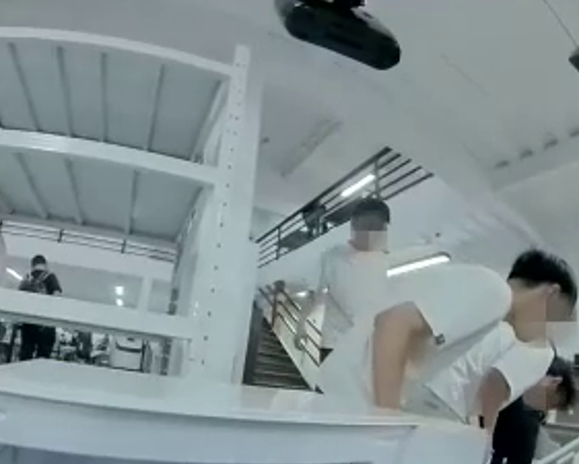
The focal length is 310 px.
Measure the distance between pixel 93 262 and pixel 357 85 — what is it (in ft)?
16.910

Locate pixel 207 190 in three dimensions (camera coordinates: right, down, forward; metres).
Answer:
(-0.225, -0.122, 0.882)

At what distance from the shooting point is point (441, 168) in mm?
2495

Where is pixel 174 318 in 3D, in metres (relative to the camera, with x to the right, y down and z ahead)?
(-0.262, 0.192, 0.661)

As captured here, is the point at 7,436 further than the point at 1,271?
No

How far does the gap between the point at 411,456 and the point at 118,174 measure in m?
0.933

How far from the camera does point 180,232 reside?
1.210 meters

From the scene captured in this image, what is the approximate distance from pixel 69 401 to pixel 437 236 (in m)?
4.525

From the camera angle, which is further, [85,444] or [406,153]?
[406,153]

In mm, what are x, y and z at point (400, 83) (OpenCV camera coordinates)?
(776, -1029, 2226)

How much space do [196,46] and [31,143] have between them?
1378mm

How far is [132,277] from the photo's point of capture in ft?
17.445

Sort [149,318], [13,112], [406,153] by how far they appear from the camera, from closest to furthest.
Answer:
[149,318] < [13,112] < [406,153]

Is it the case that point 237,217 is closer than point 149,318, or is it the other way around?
point 149,318

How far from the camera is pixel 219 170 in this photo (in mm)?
859

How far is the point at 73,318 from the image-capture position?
21.59 inches

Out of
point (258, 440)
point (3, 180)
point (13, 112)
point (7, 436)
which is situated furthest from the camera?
point (13, 112)

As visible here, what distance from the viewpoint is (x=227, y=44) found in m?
1.782

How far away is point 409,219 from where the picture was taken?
12.976 ft

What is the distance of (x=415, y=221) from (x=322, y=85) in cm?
245.1

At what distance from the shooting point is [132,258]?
5419 millimetres

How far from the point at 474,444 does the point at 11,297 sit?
32.38 inches

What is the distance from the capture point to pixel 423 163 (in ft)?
7.875
